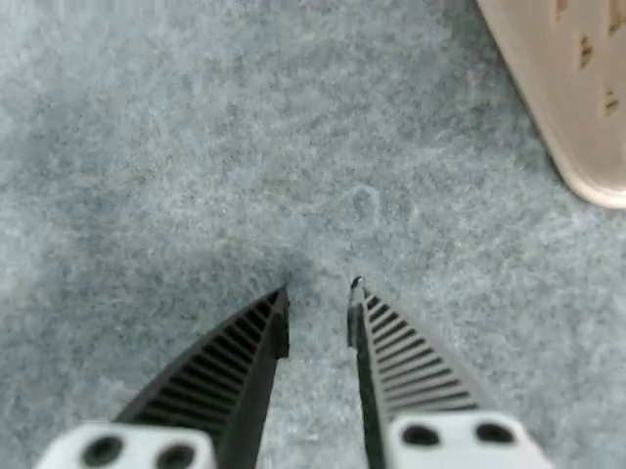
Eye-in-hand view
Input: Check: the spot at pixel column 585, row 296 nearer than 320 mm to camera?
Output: Yes
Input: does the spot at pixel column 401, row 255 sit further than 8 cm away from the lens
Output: Yes
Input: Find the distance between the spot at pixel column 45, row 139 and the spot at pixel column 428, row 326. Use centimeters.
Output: 16.1
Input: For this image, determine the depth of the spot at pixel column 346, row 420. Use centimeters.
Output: 14.4
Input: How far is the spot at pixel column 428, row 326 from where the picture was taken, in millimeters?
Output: 145
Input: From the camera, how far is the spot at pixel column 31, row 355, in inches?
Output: 6.4
